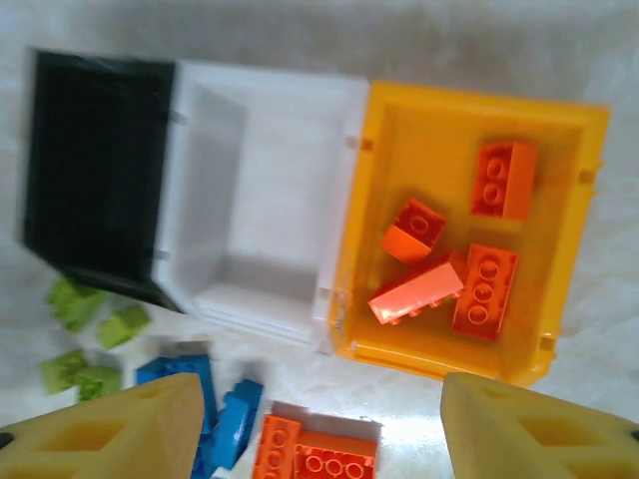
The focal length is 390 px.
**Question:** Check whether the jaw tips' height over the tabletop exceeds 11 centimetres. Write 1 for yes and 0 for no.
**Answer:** 1

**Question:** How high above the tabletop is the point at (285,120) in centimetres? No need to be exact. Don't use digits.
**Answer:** Zero centimetres

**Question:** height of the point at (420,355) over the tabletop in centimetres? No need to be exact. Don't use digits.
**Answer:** Four centimetres

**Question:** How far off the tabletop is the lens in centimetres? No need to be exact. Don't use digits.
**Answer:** Thirty centimetres

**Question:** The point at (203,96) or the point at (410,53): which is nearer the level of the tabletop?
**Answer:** The point at (410,53)

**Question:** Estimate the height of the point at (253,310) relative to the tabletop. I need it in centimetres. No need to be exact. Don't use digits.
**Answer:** Four centimetres

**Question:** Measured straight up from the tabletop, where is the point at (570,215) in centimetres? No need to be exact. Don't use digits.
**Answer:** Eight centimetres

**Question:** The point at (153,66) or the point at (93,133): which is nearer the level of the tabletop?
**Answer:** The point at (93,133)

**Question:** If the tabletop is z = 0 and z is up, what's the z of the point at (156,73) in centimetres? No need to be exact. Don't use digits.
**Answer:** Eight centimetres

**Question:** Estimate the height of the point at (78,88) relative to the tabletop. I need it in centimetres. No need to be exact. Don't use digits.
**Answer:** Five centimetres

